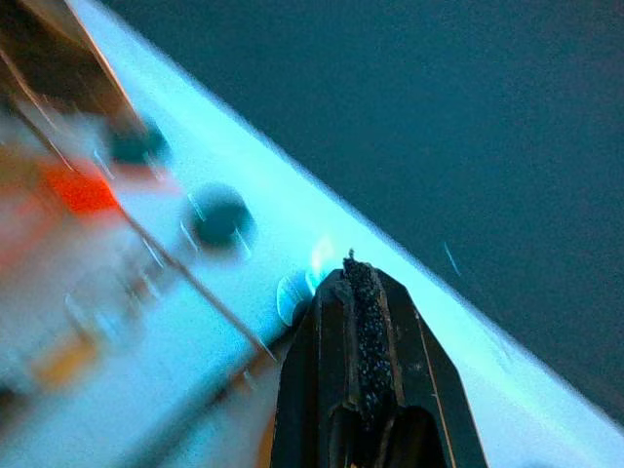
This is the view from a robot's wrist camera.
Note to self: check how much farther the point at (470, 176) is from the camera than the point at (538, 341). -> ~3.3 cm
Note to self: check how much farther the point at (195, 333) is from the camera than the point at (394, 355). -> ~3.4 cm
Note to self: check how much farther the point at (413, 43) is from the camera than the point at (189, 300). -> ~8.0 cm
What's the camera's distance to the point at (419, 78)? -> ~18.7 cm
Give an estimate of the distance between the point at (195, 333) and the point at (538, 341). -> ~11.4 cm
